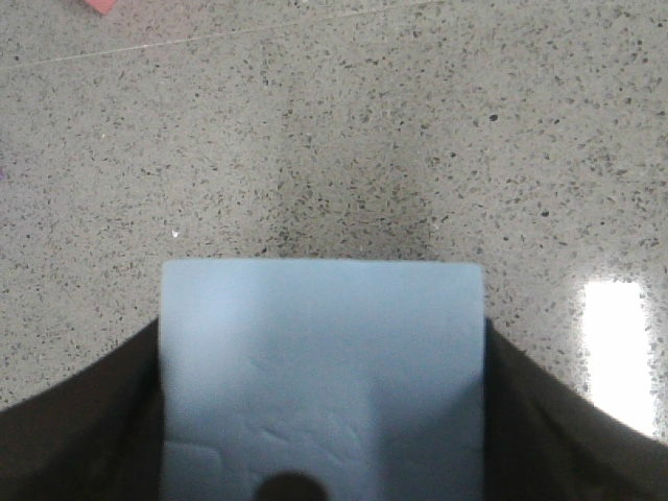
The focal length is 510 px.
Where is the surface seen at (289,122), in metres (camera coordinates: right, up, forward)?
(-0.022, 0.052, 0.253)

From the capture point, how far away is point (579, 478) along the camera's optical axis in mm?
68

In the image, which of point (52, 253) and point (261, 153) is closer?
point (261, 153)

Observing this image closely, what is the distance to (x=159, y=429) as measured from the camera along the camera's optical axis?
0.091m

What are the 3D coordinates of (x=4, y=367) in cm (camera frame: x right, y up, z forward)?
(-17.2, -7.3, 26.9)

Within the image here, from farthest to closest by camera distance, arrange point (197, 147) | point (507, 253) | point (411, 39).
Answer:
point (197, 147), point (411, 39), point (507, 253)

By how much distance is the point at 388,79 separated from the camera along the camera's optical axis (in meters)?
0.242

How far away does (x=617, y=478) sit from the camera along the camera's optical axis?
6.2 cm

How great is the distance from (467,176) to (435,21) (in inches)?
3.09

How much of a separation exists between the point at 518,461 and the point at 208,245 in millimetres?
192

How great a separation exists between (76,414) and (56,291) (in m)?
0.228

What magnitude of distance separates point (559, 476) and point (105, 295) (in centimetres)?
24.0

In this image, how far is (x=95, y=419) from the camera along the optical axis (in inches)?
2.82

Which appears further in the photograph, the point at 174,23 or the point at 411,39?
the point at 174,23

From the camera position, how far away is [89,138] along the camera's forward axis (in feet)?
0.949

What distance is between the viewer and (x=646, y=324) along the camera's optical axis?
18.7cm

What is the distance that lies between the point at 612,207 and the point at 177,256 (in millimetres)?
194

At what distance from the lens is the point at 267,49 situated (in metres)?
0.267

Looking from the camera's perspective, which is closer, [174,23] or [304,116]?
[304,116]

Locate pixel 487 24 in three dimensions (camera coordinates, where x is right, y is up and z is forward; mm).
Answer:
(69, 92, 233)

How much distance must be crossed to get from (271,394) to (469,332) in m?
0.037

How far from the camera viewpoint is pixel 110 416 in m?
0.075

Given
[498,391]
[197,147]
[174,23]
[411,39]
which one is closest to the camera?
[498,391]
